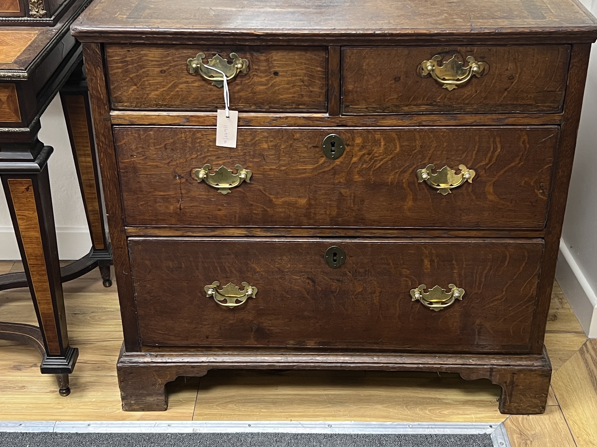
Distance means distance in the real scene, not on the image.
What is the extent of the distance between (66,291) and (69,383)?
0.44 metres

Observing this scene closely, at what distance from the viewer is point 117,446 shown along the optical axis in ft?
5.79

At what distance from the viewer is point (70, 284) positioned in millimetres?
2340

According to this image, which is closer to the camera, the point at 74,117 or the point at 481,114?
the point at 481,114

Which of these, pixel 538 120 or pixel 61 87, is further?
pixel 61 87

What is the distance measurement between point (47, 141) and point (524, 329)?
4.68 feet

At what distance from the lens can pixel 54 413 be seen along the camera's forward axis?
1867mm

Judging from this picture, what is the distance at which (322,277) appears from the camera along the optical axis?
1688mm

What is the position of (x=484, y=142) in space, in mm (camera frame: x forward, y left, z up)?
(1504, -373, 162)

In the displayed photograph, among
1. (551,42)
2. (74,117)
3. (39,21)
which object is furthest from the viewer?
(74,117)

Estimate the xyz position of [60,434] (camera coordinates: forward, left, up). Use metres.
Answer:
(1.80, 0.56, -0.49)

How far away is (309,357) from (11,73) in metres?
0.90

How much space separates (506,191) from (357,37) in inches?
17.9

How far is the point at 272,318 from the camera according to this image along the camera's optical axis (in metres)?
1.75

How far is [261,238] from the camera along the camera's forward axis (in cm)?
165

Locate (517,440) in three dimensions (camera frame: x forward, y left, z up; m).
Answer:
(1.76, -0.51, -0.50)

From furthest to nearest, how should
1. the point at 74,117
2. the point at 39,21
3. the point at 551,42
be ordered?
the point at 74,117, the point at 39,21, the point at 551,42

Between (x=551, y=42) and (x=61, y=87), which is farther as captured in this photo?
(x=61, y=87)

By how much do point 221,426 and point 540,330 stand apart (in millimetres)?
776

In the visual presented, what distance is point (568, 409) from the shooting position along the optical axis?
1.84m

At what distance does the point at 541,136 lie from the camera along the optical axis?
1.49 meters

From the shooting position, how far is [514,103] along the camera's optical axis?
1.46 m

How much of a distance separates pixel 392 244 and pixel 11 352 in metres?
1.11
